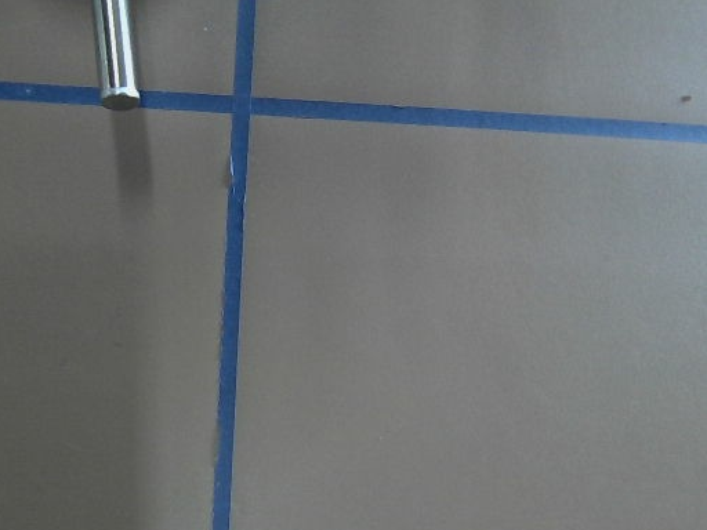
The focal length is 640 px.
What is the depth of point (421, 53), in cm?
36.5
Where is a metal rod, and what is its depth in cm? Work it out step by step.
Location: (112, 21)
Opposite edges: (97, 44), (131, 41)
Size in pixels = √((131 - 97)² + (44 - 41)²) = 34 px
Actual size ≈ 1.6 cm
Distance from the camera = focal length × actual size / size in pixels = 640 × 1.6 / 34 = 30.1 cm
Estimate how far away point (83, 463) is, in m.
0.359
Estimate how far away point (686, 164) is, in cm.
37.3
